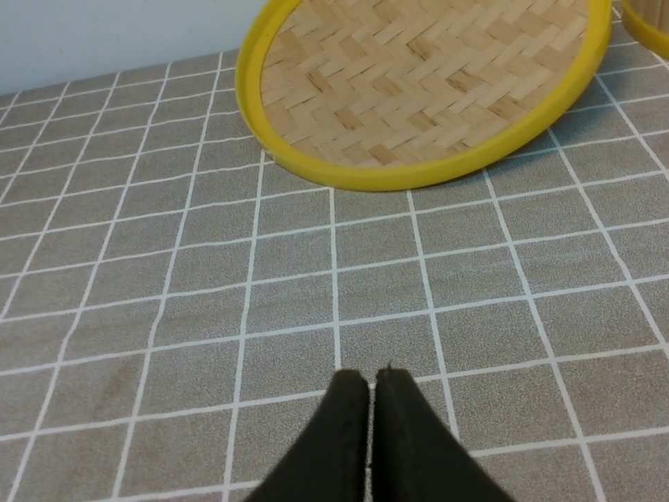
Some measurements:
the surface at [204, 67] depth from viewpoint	57.1 cm
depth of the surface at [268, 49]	49.4 cm
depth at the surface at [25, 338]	34.9 cm
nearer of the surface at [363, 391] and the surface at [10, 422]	The surface at [363, 391]
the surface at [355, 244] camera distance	35.7 cm
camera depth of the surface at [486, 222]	34.9 cm
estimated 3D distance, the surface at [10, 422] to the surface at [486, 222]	26.2 cm
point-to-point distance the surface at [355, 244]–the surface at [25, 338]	18.6 cm
